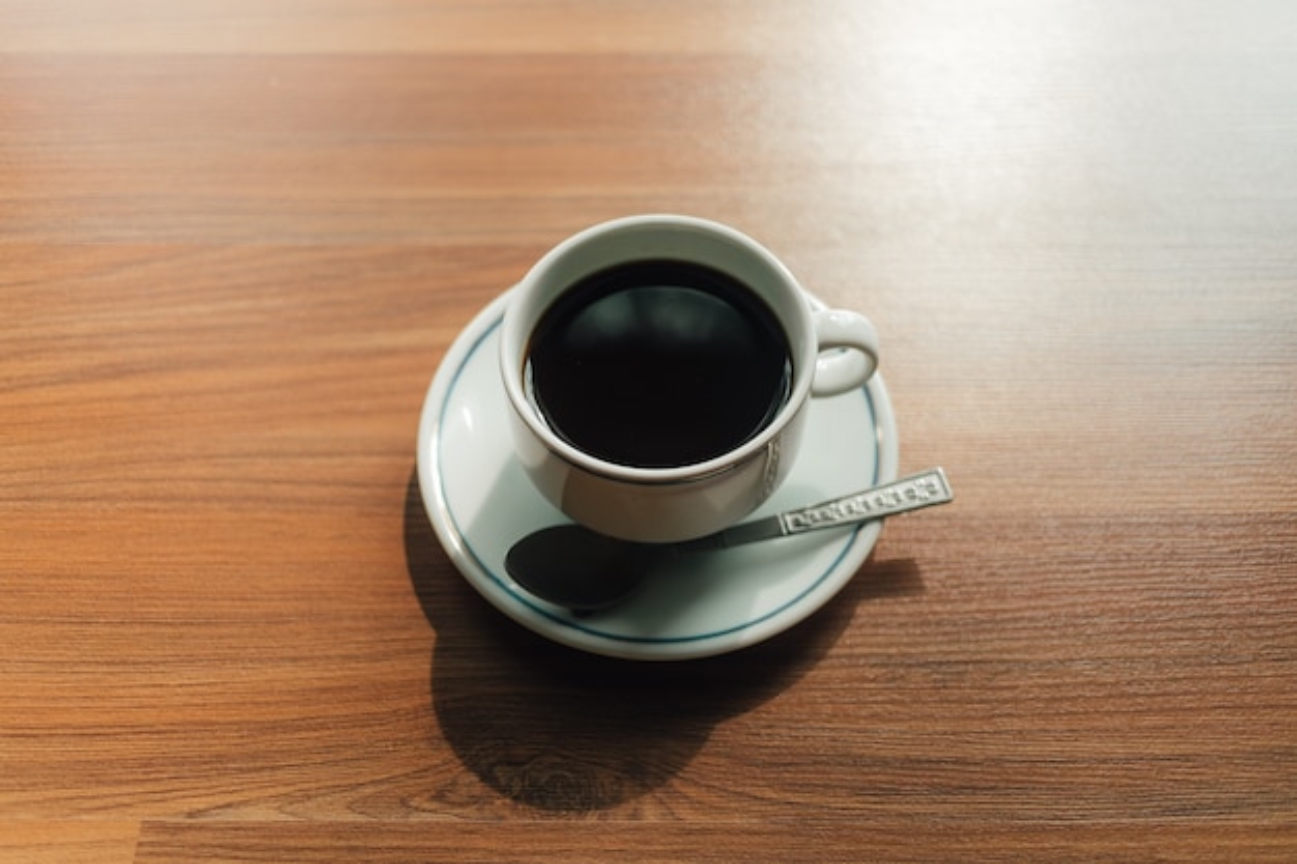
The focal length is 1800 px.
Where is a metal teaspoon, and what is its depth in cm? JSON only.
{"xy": [624, 564], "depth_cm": 51.7}
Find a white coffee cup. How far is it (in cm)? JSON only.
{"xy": [703, 481], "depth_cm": 48.0}
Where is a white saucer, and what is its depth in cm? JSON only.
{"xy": [693, 583], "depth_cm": 52.0}
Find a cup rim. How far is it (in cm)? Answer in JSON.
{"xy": [674, 471], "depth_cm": 47.5}
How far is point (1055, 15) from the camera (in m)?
0.66
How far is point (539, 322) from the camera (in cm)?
51.7
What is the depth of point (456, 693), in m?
0.52
